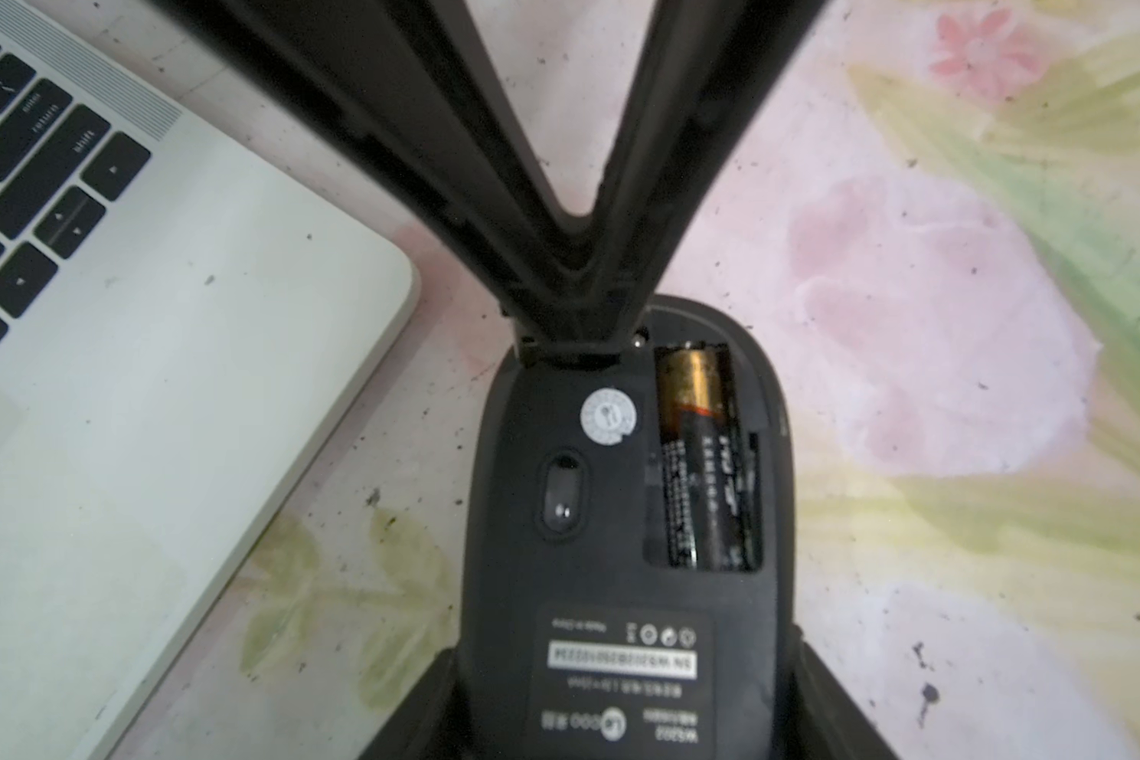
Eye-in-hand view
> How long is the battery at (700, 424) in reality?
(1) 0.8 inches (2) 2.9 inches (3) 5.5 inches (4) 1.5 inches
(4) 1.5 inches
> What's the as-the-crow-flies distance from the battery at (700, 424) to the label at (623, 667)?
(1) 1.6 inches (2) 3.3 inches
(1) 1.6 inches
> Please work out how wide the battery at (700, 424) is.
0.5 inches
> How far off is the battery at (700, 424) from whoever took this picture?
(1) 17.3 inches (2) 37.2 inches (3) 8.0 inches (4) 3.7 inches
(4) 3.7 inches
